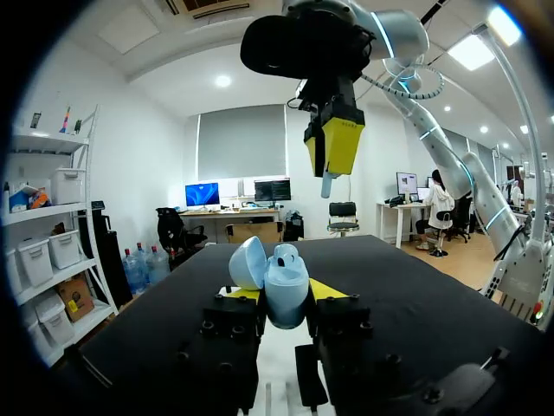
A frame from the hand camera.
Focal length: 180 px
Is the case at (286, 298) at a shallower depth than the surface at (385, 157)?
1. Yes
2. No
1.
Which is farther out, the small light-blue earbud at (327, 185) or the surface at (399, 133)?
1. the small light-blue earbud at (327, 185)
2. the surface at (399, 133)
2.
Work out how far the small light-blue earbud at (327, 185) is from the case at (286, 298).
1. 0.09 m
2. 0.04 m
1.
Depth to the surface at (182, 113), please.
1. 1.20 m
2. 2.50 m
2.
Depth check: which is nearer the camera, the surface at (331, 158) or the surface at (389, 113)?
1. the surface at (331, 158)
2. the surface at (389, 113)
1.
